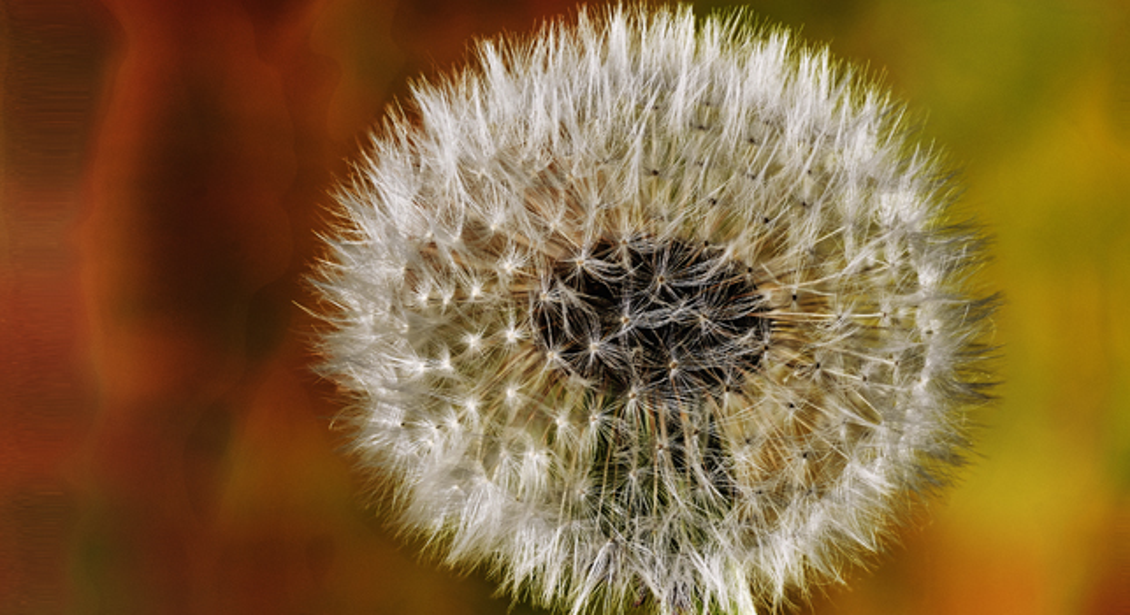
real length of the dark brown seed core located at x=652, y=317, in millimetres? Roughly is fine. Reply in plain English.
Approximately 15 millimetres.
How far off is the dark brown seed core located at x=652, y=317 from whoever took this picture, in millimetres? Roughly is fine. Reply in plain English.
Roughly 49 millimetres.
